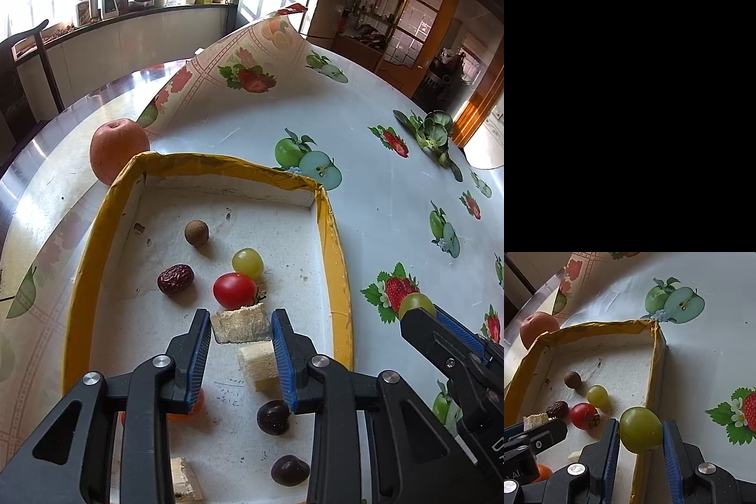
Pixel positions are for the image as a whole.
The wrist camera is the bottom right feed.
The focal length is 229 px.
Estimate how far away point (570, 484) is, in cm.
6.8
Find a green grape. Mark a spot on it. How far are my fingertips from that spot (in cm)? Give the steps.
Where the fingertips would meet: pixel (641, 429), depth ≈ 12.9 cm
Green grape: pixel (641, 429), depth ≈ 11.3 cm
Forward = object depth - fingertip depth = 11.3 - 12.9 = -1.6 cm
Right of the fingertips ≈ 0.0 cm
Down from the fingertips ≈ -0.5 cm
Total distance = √(forward² + right² + down²) = √((-1.6)² + 0.0² + (-0.5)²) = 1.7 cm
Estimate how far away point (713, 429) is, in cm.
20.3
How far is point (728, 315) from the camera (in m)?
0.267
